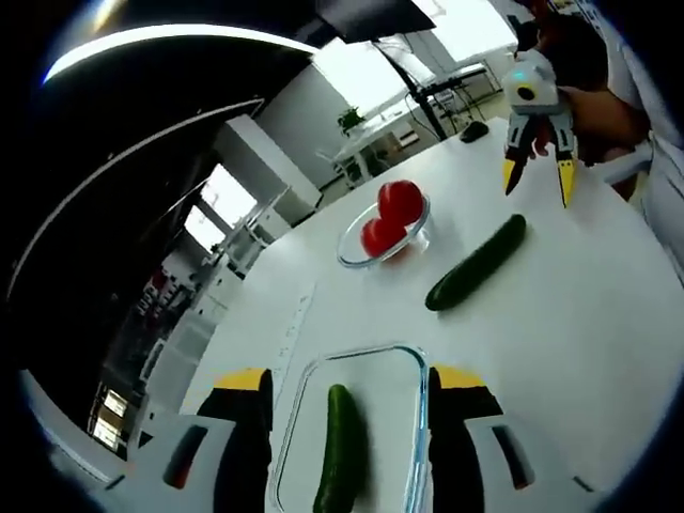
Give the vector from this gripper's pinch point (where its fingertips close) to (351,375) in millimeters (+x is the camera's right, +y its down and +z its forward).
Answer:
(5, 94, 130)

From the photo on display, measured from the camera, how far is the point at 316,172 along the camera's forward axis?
4609 millimetres

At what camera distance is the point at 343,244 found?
1.245 feet

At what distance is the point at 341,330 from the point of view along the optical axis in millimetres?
327

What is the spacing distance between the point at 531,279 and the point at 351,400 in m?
0.229

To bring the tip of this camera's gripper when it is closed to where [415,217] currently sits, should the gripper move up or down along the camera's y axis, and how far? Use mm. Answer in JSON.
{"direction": "up", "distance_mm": 108}

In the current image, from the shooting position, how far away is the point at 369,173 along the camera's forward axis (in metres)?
2.076

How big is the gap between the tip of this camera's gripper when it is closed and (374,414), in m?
0.136

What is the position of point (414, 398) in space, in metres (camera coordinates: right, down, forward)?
(0.064, 0.136, 0.185)

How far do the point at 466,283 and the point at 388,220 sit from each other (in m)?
0.140

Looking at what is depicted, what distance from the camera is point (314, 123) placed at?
388.9 cm

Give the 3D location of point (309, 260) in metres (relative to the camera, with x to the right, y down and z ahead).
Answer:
(-0.106, 0.003, 0.597)

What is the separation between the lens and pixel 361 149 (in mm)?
1923

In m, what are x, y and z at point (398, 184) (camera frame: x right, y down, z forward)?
(0.067, -0.103, 0.295)

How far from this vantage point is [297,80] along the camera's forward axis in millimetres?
3317

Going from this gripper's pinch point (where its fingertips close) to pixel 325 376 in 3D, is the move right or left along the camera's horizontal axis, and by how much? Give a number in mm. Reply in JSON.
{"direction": "left", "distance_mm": 30}

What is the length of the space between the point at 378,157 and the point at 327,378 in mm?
2110

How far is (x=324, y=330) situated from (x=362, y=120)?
8.667 feet

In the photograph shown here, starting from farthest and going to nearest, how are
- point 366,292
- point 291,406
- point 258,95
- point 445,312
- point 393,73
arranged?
1. point 258,95
2. point 393,73
3. point 366,292
4. point 291,406
5. point 445,312

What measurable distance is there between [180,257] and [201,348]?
6.745 m

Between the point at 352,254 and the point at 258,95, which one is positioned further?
the point at 258,95

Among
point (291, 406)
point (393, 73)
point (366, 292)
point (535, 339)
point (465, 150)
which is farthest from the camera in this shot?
point (393, 73)

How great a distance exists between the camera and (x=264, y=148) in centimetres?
350.2

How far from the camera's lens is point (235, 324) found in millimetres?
662

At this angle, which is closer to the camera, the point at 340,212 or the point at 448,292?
the point at 448,292

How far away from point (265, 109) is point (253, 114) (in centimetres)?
30.9

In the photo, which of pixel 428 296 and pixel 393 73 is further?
pixel 393 73
